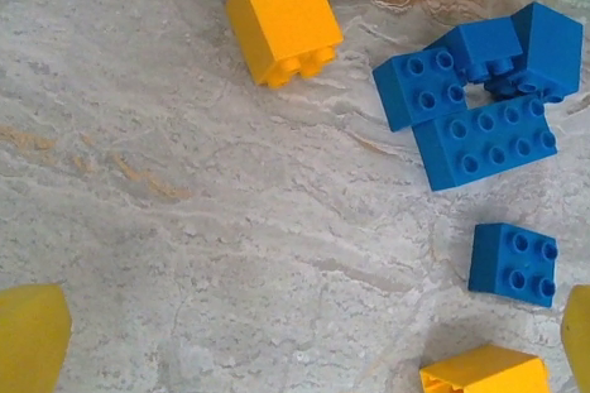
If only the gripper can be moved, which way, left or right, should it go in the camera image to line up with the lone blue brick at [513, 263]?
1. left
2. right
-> 2. right
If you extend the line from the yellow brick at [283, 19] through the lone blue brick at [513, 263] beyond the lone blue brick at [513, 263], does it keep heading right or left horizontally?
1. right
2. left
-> 1. right
